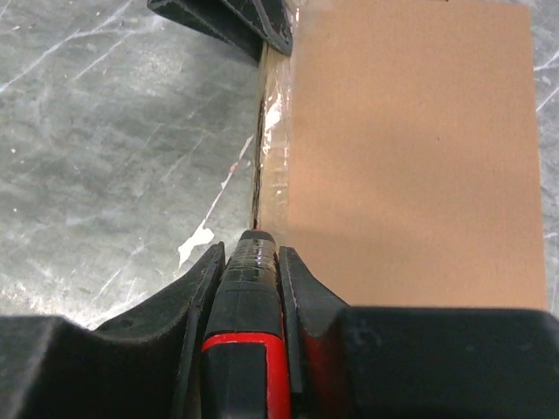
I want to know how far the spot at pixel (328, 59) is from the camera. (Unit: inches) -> 10
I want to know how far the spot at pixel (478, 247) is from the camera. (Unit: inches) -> 9
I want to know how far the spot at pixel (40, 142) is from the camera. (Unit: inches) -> 11
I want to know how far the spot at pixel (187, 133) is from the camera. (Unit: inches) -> 11
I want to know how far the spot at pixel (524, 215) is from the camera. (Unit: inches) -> 10
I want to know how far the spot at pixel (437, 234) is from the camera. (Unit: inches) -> 9
